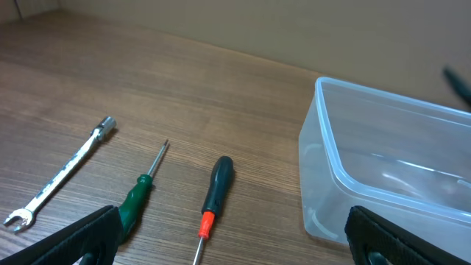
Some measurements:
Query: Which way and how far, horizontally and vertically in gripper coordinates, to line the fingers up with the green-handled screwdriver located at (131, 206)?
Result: Left by 9.6 centimetres, then down by 8.6 centimetres
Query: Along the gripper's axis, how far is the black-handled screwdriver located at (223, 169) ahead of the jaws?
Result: About 15.3 centimetres
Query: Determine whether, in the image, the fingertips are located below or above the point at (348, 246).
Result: Above
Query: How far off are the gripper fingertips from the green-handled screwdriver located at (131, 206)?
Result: About 16.1 centimetres
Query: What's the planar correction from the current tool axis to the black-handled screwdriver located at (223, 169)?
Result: Left by 1.4 centimetres, then down by 8.3 centimetres
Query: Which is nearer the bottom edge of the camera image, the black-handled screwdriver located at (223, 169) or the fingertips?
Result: The fingertips
